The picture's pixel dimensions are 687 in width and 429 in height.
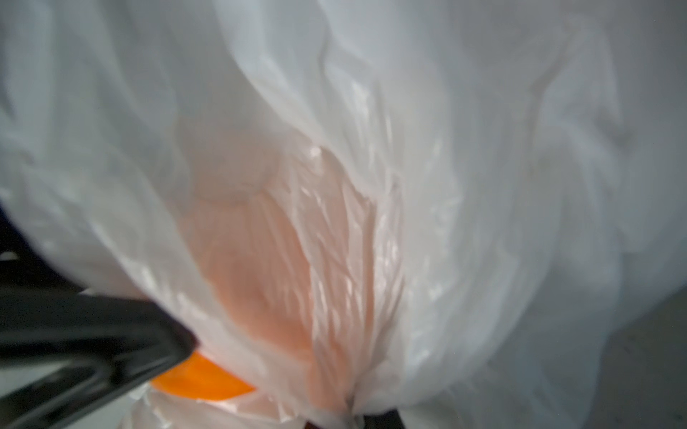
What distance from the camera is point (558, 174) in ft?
0.234

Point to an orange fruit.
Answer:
(201,383)

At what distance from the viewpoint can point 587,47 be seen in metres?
0.067

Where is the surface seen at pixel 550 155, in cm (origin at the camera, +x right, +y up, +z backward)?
(5.9, 1.9, -7.1)

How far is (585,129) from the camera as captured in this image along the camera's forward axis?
0.068 metres

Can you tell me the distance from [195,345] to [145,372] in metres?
0.012

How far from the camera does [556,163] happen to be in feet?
0.233

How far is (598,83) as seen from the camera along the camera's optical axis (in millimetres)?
67

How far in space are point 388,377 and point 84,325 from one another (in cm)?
8.4

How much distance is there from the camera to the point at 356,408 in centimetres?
6.9

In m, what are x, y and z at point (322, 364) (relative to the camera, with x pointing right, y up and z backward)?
(-0.009, -0.045, -0.082)

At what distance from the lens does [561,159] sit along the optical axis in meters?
0.071

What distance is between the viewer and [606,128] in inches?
2.64

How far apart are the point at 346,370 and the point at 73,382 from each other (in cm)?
7.1
